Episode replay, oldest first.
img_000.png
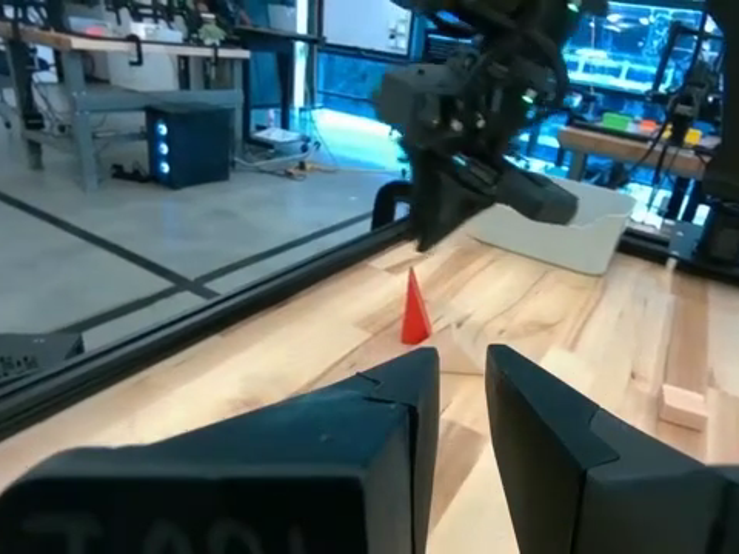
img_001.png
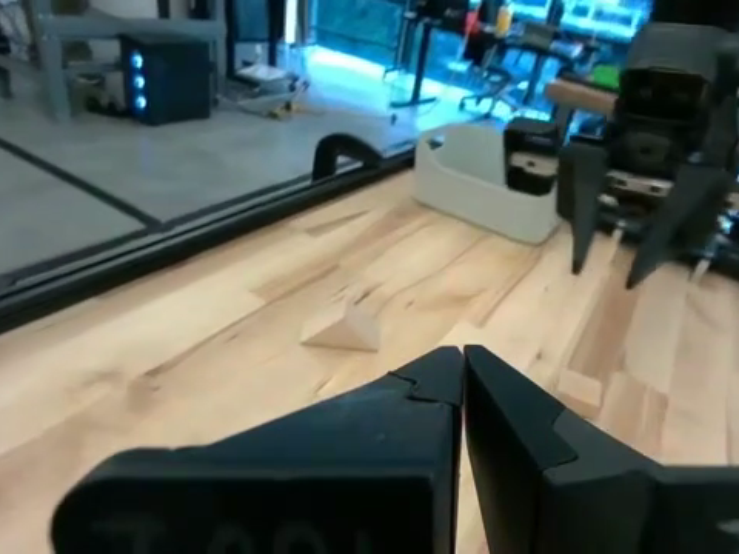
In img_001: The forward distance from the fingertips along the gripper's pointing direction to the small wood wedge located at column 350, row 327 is 23.6 cm.
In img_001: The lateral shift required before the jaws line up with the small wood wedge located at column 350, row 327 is 5.8 cm left.
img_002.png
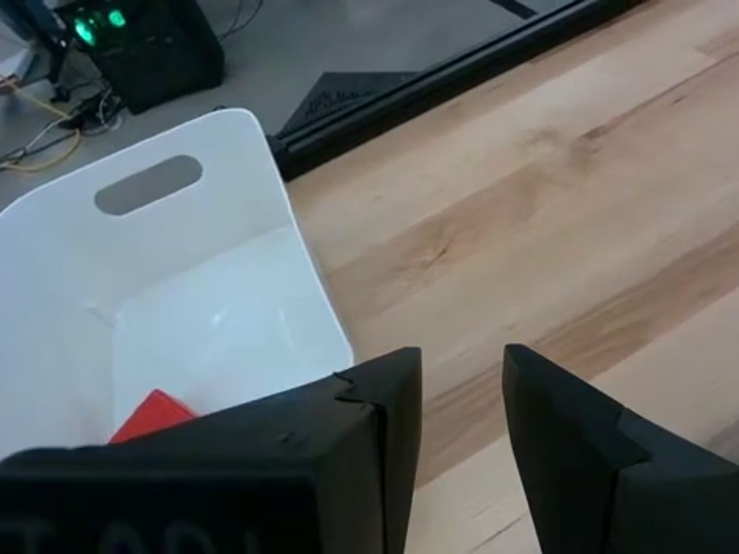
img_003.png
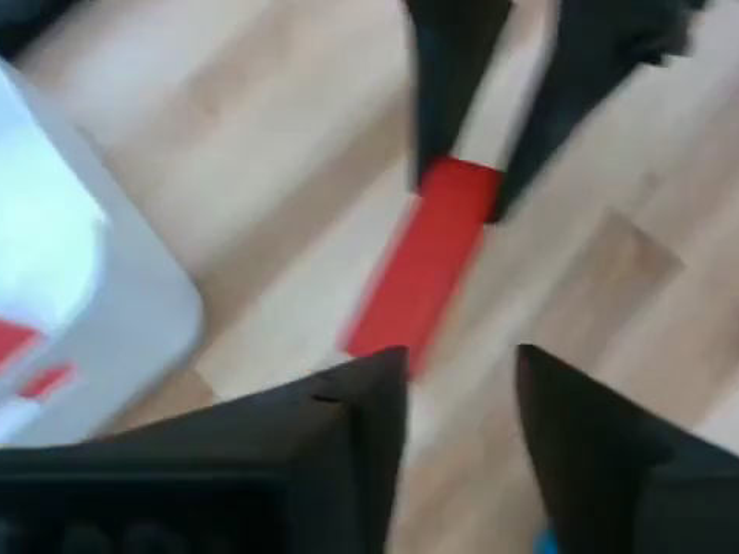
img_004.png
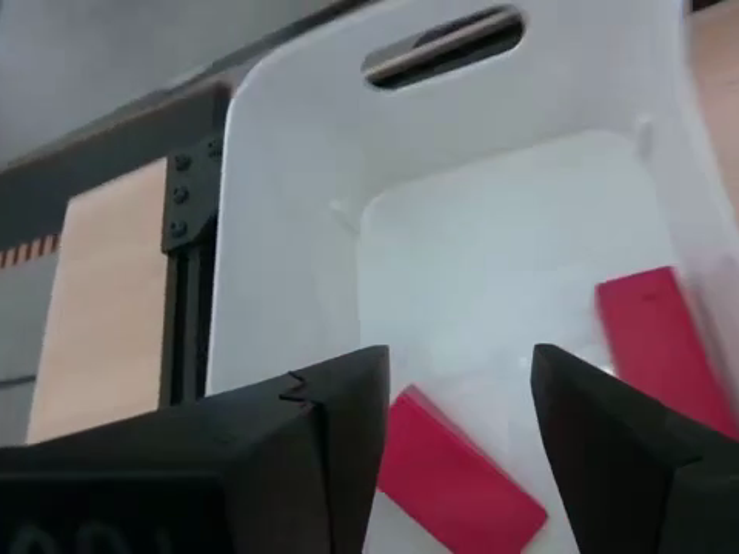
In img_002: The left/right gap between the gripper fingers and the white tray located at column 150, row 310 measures 16.7 cm left.
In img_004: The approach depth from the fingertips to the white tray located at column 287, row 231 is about 7.7 cm.
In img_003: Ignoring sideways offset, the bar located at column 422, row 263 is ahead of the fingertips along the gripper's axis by 5.1 cm.
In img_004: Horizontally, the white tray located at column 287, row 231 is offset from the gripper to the left.
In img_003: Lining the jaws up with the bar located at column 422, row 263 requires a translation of 0.8 cm left and 0.8 cm up.
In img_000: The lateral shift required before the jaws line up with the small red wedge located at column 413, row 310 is 1.2 cm left.
